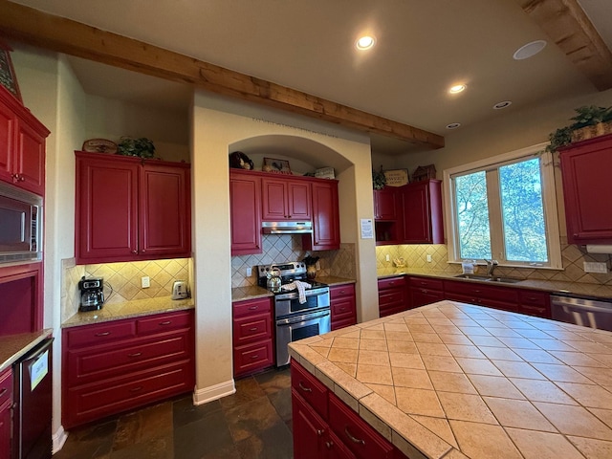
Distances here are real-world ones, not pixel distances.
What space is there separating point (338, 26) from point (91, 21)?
1.76 meters

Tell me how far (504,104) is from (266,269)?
3.63m

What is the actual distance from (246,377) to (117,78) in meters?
3.21

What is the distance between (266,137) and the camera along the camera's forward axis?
2932 mm

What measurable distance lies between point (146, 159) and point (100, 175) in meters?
0.41

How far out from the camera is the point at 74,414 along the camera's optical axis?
1.96 meters

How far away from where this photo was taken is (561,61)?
2354mm

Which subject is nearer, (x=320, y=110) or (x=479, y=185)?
(x=320, y=110)

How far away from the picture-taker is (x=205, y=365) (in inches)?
92.7

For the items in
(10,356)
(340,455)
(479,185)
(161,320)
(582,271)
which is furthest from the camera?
(479,185)

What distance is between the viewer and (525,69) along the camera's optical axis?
8.08 feet

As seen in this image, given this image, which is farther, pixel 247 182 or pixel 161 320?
pixel 247 182

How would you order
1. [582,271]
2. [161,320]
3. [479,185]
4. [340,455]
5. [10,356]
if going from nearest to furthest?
[340,455]
[10,356]
[161,320]
[582,271]
[479,185]

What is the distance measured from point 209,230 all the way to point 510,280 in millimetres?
3641

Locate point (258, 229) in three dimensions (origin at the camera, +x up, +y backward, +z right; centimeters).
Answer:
(1, -307, -57)

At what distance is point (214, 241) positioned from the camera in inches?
96.5

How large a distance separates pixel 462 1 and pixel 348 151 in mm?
1878

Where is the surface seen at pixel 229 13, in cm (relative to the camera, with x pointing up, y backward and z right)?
(150, -176, -54)

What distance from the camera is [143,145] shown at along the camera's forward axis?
8.51 ft

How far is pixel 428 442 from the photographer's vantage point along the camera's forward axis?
698mm

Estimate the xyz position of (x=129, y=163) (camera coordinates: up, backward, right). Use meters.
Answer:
(0.64, -2.46, -1.71)

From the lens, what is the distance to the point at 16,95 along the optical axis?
1734mm

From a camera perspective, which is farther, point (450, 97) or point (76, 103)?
point (450, 97)
